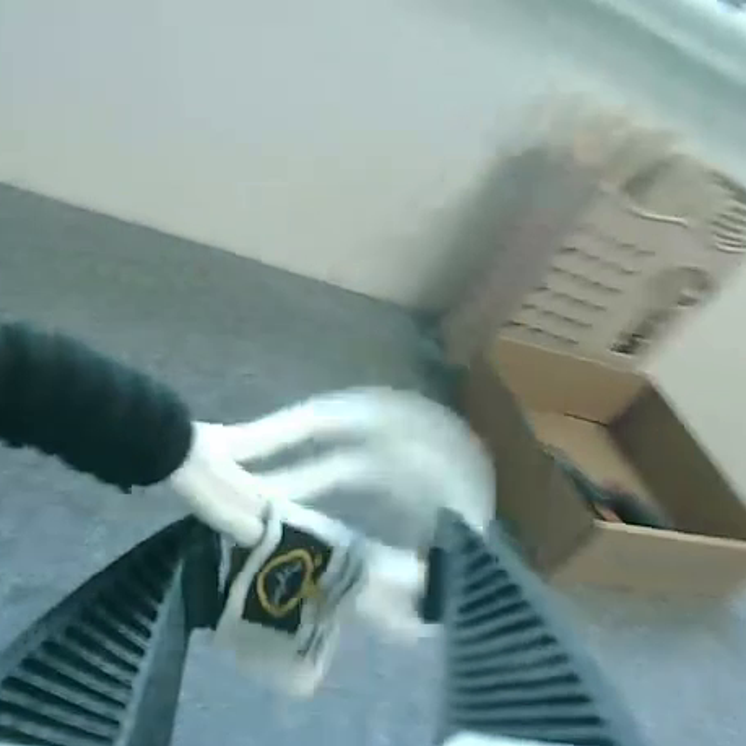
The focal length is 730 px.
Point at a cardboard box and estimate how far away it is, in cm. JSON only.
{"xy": [616, 556], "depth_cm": 42.2}
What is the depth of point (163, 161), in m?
0.497
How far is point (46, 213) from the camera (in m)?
0.461
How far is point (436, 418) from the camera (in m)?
0.486
